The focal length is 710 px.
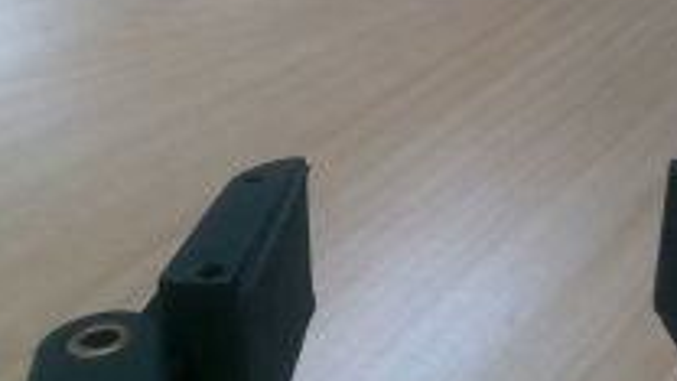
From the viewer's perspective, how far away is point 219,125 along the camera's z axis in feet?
0.883

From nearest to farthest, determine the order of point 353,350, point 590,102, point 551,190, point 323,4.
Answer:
point 353,350, point 551,190, point 590,102, point 323,4

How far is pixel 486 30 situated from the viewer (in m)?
0.315

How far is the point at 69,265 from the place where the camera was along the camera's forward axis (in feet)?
0.743

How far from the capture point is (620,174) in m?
0.258

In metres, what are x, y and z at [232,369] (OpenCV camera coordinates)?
(-0.011, 0.019, 0.077)

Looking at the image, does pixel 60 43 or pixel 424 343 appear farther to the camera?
pixel 60 43

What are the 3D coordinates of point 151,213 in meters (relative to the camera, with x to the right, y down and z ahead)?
(-0.060, 0.007, 0.241)

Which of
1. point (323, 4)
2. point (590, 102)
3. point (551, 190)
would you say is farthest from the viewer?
point (323, 4)

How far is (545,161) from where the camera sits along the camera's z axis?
26.1 cm

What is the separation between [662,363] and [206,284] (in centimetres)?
17.8

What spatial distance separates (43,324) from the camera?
0.213 metres

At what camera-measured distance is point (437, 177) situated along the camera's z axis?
25.4 cm

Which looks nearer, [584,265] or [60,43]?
[584,265]

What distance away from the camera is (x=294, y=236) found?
0.311 feet

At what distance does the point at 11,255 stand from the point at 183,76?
0.095 m

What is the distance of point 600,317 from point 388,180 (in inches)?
3.39

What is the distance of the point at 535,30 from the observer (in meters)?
0.317

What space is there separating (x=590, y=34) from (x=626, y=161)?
0.268 feet

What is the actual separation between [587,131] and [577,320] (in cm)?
8.9

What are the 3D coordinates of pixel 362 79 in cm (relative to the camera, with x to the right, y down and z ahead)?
(1.1, -4.5, 28.9)

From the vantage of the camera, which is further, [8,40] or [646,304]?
[8,40]

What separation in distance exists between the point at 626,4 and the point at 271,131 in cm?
19.3
